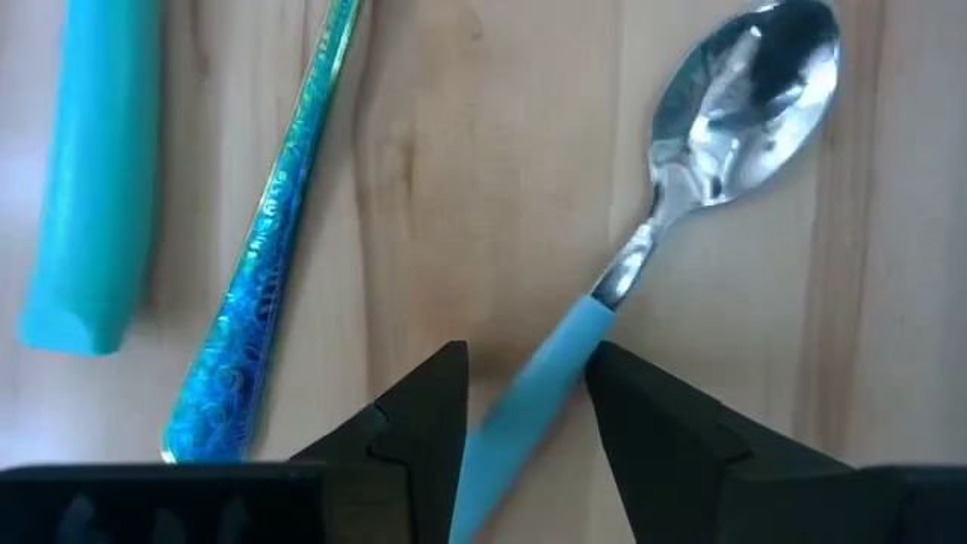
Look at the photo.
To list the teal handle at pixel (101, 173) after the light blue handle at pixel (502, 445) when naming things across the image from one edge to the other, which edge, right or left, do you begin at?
right
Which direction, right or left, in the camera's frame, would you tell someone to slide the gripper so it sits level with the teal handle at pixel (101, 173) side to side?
left
